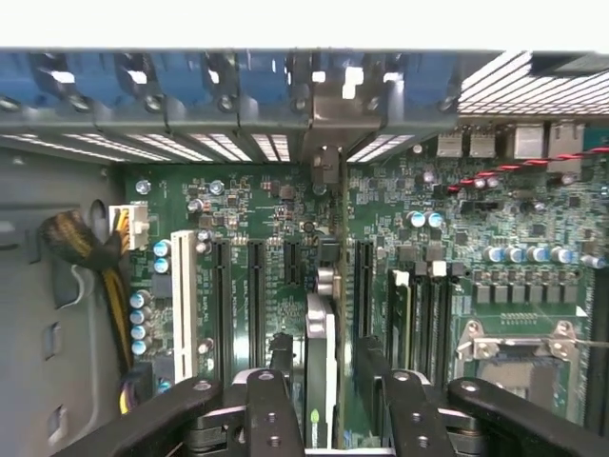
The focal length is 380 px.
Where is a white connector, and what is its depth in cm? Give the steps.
Position in the image: (138, 211)
Edge pixels: (127, 204), (130, 250)
Apparent size = √((130 - 127)² + (250 - 204)²) = 46 px
Real size ≈ 2.3 cm
Distance = focal length · real size / apparent size = 380 · 2.3 / 46 = 19.0 cm
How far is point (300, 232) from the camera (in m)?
0.216
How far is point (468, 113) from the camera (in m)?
0.174
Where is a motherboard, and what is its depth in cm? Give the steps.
Position in the image: (470, 278)
Edge pixels: (131, 316), (592, 276)
Apparent size = √((592 - 131)² + (316 - 276)²) = 463 px
Real size ≈ 27.3 cm
Distance = focal length · real size / apparent size = 380 · 27.3 / 463 = 22.4 cm
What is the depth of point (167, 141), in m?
0.134
